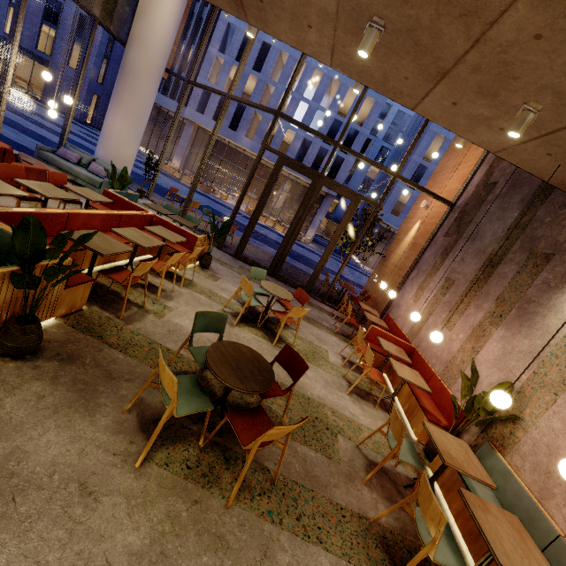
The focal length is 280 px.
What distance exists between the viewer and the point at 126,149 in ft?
32.3

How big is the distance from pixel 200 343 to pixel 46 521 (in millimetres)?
2547

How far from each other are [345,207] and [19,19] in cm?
5308

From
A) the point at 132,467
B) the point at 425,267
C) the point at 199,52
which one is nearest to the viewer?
the point at 132,467

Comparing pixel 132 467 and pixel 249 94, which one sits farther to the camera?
pixel 249 94

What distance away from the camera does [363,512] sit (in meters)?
2.92

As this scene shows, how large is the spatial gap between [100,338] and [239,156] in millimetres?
40245

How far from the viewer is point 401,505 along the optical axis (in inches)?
107

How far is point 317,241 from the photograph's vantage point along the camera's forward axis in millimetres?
41375

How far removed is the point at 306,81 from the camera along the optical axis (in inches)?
1154

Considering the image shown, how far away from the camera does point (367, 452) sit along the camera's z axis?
3.80m

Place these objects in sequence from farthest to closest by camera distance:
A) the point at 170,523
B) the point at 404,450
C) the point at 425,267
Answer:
the point at 425,267 → the point at 404,450 → the point at 170,523

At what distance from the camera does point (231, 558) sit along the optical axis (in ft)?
6.71

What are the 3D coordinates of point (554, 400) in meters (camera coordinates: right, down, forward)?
(3.32, 1.44, 3.47)

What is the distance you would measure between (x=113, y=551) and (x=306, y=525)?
60.7 inches

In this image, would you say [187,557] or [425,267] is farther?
[425,267]

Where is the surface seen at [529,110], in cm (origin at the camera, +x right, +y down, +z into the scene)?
(282, -198, 324)

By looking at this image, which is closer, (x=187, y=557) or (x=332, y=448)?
(x=187, y=557)

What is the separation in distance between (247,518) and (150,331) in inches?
101

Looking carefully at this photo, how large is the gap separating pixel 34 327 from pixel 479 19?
4980 millimetres

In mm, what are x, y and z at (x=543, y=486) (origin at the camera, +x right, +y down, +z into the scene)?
(2899, 2269, 3150)

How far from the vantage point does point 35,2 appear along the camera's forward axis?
31109 mm

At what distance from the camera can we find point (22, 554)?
160cm
